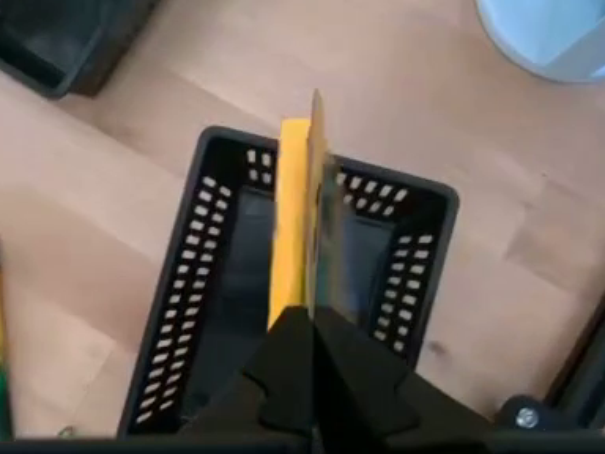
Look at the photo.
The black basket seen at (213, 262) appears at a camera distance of 0.262m.
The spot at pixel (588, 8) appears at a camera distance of 0.268m.
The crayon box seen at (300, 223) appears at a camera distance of 0.122m.
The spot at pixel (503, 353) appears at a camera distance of 0.270m.
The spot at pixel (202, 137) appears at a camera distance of 0.218m.
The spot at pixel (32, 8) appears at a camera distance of 0.278m.
